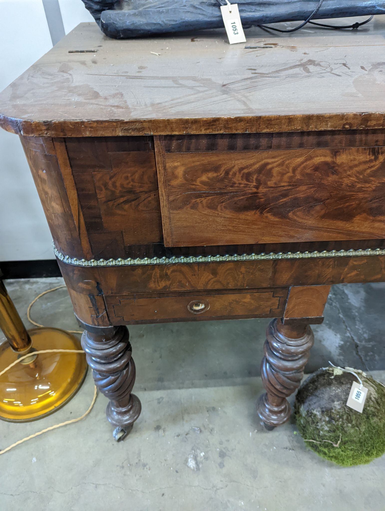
Prompt: Please compare the wooden drawer @ 195,305 and the string tie on tag @ 348,371 and say which is nearer to the camera.
A. the wooden drawer
B. the string tie on tag
Response: A

Prompt: Which one is closer to the lens, the spot at 89,237 or the barley twist turned leg @ 114,374, in this image?
A. the barley twist turned leg @ 114,374
B. the spot at 89,237
Response: B

Prompt: Is the white auction tag @ 357,397 further back in the scene than the spot at 348,115?
A. No
B. Yes
Response: B

Prompt: Tell me the distance from the viewpoint to the spot at 118,28.
A. 1149 mm
B. 1741 mm
C. 758 mm
Response: A

Prompt: What depth would a depth sensor at the camera report for the spot at 280,192?
A. 868 mm
B. 1425 mm
Response: A

